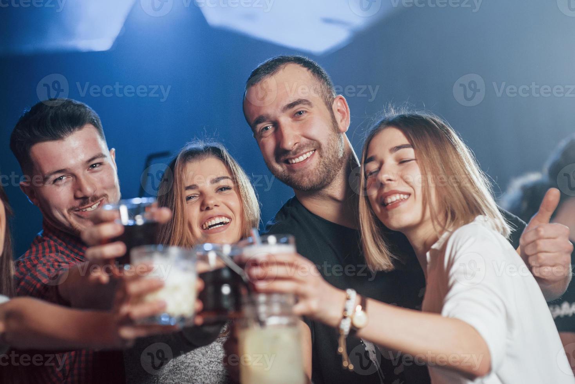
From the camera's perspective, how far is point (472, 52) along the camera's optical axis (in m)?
3.09

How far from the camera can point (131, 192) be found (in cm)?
290

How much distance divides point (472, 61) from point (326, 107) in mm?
1043

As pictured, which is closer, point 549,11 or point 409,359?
point 409,359

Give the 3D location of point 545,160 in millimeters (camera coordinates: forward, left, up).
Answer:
(3082, -1601, 198)

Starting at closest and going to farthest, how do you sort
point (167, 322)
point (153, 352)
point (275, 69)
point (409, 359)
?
point (167, 322) < point (153, 352) < point (409, 359) < point (275, 69)

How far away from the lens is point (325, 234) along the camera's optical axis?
8.64ft

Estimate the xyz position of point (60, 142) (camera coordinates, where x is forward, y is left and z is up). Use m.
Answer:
(2.53, 1.16, 0.25)

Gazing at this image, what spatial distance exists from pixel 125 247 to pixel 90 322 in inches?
8.8

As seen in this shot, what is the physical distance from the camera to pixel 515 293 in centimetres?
181

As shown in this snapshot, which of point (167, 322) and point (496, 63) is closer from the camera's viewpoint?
point (167, 322)

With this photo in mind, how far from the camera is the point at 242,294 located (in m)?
1.25

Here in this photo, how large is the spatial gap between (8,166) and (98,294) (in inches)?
68.4

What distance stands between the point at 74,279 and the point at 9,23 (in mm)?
2063

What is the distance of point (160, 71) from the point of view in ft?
9.89

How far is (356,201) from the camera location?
8.60ft

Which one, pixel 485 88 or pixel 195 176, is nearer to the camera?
pixel 195 176

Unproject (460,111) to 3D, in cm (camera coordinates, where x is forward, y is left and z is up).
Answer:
(299, -104, 48)

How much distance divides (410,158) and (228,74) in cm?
130

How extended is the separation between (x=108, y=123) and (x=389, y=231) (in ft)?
5.72

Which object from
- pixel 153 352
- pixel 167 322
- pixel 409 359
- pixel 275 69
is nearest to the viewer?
pixel 167 322

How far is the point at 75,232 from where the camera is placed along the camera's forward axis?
2.52 m

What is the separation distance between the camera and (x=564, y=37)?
10.3 ft
